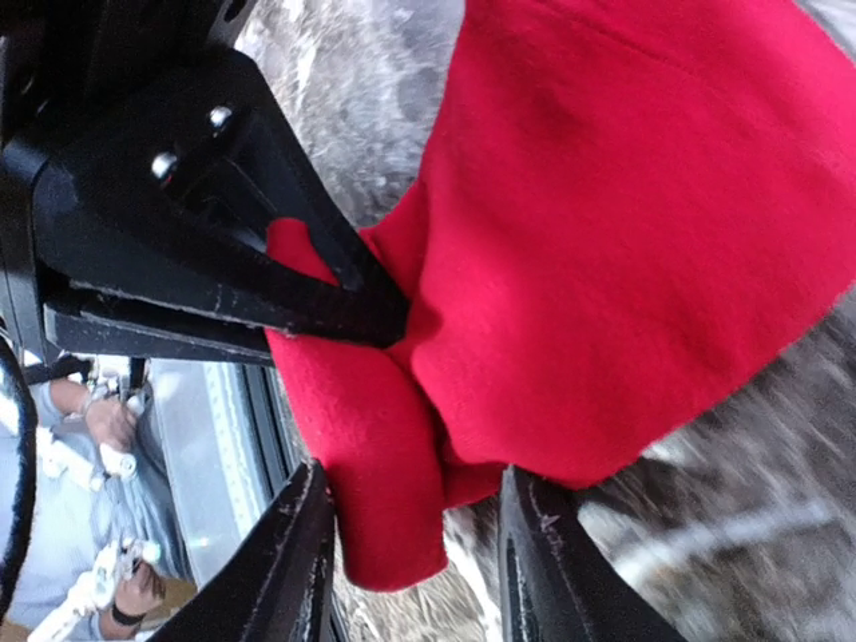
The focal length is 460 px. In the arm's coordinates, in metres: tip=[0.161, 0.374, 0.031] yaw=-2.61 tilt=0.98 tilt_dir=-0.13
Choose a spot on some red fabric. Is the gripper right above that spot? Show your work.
Red fabric: at (622, 226)
Where the gripper would land: (450, 475)
Error right in the image ≈ 0.029 m
Error up in the image ≈ 0.047 m
Image right, in the arm's axes = (cos(yaw), sin(yaw)) = (cos(-2.61), sin(-2.61)) = (-0.862, -0.507)
Image up, in the arm's axes = (-sin(yaw), cos(yaw)) = (0.507, -0.862)
Move = error right × image right + error up × image up = 0.029 × (-0.862, -0.507) + 0.047 × (0.507, -0.862) = (-0.001, -0.055) m
Target = tip + move = (0.161, 0.374) + (-0.001, -0.055) = (0.160, 0.319) m
Length of the move = √((-0.001)² + (-0.055)²) = 0.055 m
Lined up (within 0.02 m)? 0.055 ≥ 0.02, so no
